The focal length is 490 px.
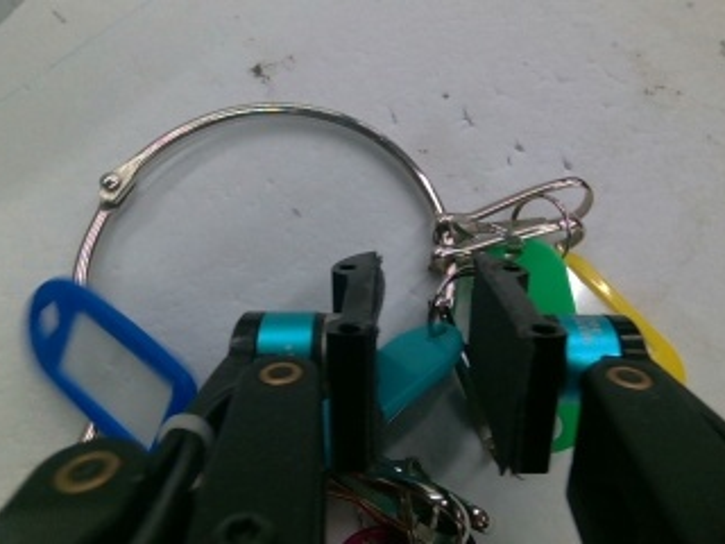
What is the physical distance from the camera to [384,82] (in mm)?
137

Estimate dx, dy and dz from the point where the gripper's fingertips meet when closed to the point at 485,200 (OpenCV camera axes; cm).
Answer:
(1.9, -2.6, 1.4)

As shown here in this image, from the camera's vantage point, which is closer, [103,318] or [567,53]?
[103,318]

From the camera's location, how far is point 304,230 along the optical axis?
0.398 feet

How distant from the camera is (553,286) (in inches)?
3.72

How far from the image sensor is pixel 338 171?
0.127m

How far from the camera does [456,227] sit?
0.109m

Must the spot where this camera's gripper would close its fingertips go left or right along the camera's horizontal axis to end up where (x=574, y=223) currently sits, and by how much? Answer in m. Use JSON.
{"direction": "right", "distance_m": 0.041}

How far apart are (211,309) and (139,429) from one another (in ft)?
0.095

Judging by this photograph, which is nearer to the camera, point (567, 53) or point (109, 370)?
point (109, 370)

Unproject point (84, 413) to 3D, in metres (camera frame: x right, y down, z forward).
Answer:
(-0.056, 0.029, 0.101)

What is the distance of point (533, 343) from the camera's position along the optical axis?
6.7cm

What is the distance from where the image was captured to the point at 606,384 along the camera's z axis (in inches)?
2.45

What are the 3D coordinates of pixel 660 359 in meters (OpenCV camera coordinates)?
(0.071, 0.021, 0.114)

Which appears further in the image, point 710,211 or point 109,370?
point 710,211

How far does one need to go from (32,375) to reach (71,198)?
0.138 feet

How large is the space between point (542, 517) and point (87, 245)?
4.66 inches

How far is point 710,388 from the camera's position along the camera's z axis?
115mm

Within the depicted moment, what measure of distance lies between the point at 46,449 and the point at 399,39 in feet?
0.442

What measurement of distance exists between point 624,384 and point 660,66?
0.126 metres

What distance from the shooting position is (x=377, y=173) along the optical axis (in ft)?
0.417

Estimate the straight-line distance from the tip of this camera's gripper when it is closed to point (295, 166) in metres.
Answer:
0.048

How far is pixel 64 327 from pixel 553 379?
10.1cm

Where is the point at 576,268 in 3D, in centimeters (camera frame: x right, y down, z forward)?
(5.3, -0.1, 11.9)

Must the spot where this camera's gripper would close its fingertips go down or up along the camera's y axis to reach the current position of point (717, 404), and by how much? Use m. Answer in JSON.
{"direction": "down", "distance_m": 0.024}
